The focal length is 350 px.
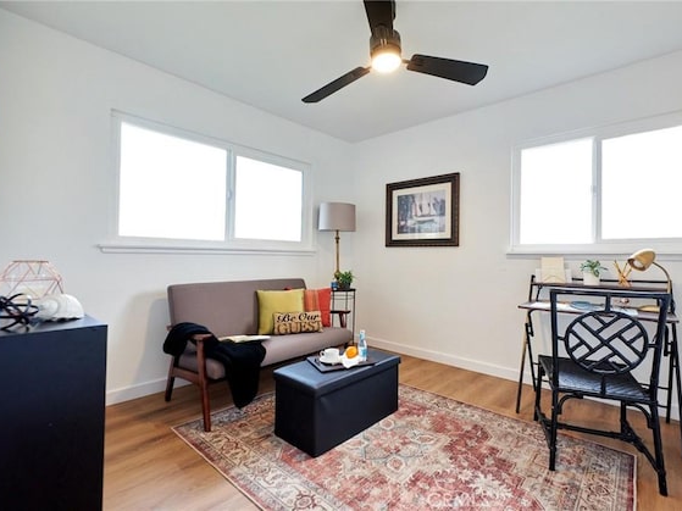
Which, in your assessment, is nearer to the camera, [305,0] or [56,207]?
[305,0]

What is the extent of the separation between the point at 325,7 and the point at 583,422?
10.4 feet

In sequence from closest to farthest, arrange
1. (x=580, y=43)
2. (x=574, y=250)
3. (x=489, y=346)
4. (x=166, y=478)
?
(x=166, y=478), (x=580, y=43), (x=574, y=250), (x=489, y=346)

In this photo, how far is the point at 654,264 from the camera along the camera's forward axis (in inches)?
91.5

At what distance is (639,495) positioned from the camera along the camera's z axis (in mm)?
1568

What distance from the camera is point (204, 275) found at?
3.17m

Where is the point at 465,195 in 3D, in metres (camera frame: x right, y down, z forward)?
(1.27, -0.61, 3.44)

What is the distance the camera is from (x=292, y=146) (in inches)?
153

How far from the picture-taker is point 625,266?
248 cm

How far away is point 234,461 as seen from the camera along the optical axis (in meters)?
1.91

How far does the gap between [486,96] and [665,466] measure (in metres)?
2.94

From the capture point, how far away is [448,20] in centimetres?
211

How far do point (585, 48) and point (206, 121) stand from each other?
9.96ft

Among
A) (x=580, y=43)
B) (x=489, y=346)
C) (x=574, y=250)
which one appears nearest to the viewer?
(x=580, y=43)

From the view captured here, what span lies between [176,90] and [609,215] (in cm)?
370

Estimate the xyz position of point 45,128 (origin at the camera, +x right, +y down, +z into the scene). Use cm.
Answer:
(-195, -84, 241)

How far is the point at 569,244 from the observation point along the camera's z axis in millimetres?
2821

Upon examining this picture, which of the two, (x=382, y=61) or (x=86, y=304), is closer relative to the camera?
(x=382, y=61)

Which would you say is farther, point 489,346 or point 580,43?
point 489,346

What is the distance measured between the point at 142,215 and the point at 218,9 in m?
1.62

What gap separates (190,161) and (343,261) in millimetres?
2088

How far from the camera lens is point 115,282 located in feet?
8.82

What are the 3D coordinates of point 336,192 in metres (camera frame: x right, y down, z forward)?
(-0.05, -0.80, 4.36)
